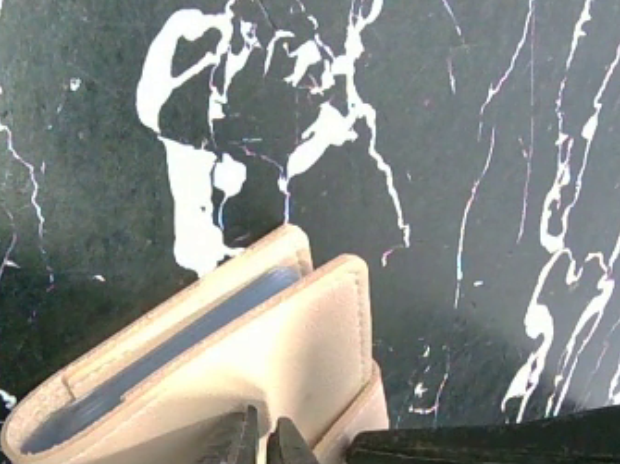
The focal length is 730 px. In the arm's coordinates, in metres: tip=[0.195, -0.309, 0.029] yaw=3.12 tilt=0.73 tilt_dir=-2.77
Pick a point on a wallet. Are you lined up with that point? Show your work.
Wallet: pixel (269, 333)
Where the gripper would land if it went straight down: (208, 389)
Offset right in the image ≈ 0.004 m
Offset up in the image ≈ 0.022 m
Image right, in the arm's axes = (cos(yaw), sin(yaw)) = (cos(3.12), sin(3.12)) = (-1.000, 0.022)
Image up, in the arm's axes = (-sin(yaw), cos(yaw)) = (-0.022, -1.000)
Move = offset right · image right + offset up · image up = 0.004 · (-1.000, 0.022) + 0.022 · (-0.022, -1.000) = (-0.004, -0.022) m
Goal = tip + move = (0.195, -0.309) + (-0.004, -0.022) = (0.191, -0.331) m
Distance to move = √((-0.004)² + (-0.022)²) = 0.022 m
Lined up (within 0.02 m)? 0.022 ≥ 0.02, so no
